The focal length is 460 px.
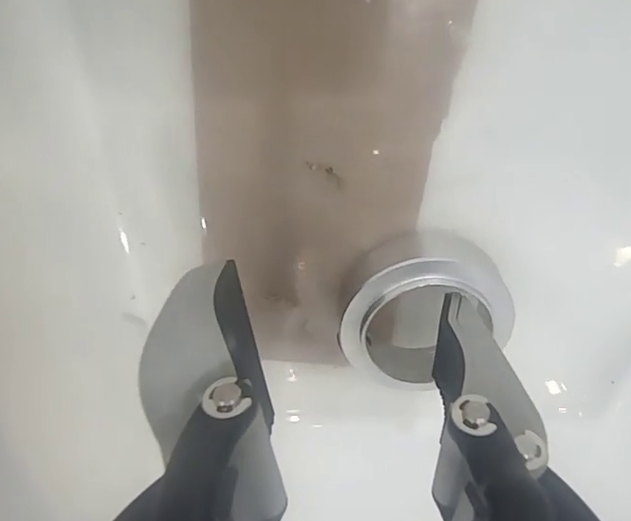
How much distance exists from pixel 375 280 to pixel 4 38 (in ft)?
0.330

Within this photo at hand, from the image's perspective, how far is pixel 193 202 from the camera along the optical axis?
12.4 cm

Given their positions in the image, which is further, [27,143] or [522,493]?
[27,143]

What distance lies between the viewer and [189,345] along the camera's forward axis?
0.105 meters

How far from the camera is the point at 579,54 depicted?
0.330 ft

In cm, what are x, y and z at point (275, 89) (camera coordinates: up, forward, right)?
(3.9, 10.8, -0.9)

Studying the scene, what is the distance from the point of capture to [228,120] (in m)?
0.113

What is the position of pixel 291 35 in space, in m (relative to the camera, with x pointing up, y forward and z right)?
(0.048, 0.102, -0.005)

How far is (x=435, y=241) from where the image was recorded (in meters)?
0.124

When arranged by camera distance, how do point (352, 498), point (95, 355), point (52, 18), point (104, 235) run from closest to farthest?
point (52, 18), point (104, 235), point (95, 355), point (352, 498)

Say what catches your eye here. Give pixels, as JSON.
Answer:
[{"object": "silver metal ring", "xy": [404, 262]}]

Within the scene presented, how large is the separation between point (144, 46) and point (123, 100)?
14 millimetres

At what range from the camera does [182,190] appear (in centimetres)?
12.2

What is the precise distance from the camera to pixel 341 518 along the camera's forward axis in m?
0.205

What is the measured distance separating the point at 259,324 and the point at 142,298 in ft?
0.117

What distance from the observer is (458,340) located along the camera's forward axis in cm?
11.2

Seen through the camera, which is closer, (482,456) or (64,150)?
(482,456)

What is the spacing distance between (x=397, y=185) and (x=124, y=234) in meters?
0.075
